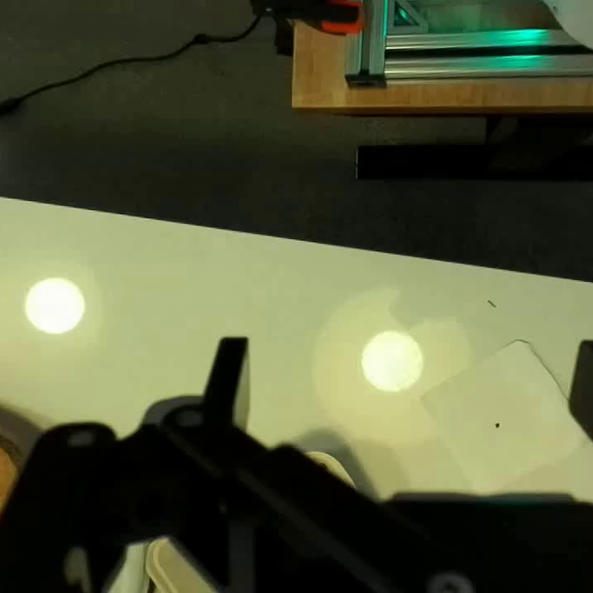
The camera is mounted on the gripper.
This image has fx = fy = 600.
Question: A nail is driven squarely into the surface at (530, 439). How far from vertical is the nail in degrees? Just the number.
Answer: 0

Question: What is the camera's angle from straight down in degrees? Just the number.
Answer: 12

